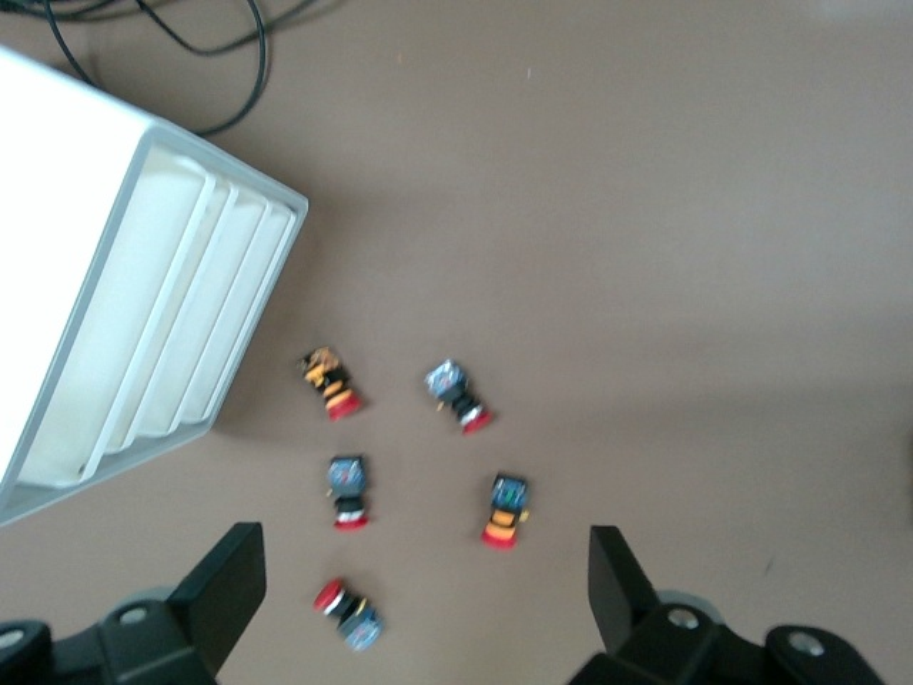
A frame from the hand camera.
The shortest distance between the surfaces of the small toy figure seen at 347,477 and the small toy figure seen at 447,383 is 10.4 centimetres.
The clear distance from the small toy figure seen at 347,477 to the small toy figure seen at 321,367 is 4.4 centimetres.
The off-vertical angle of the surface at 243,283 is 4°.
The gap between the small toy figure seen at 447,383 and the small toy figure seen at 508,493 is 5.3 centimetres.
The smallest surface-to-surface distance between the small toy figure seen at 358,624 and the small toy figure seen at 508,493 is 15.9 centimetres.
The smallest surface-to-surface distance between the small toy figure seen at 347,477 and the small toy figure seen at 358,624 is 6.9 centimetres.
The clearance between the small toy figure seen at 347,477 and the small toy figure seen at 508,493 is 13.2 centimetres.
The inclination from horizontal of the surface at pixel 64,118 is 0°.
